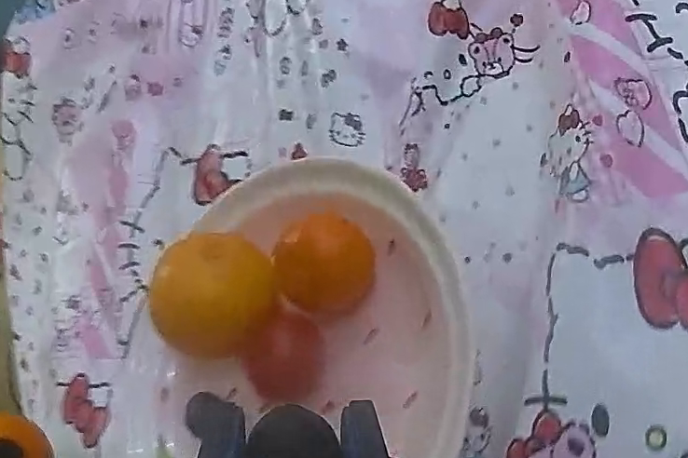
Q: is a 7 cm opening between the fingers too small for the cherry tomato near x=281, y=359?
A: no
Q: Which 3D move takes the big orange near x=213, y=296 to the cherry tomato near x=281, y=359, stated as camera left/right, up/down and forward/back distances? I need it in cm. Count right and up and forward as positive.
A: [3.0, -2.7, -0.8]
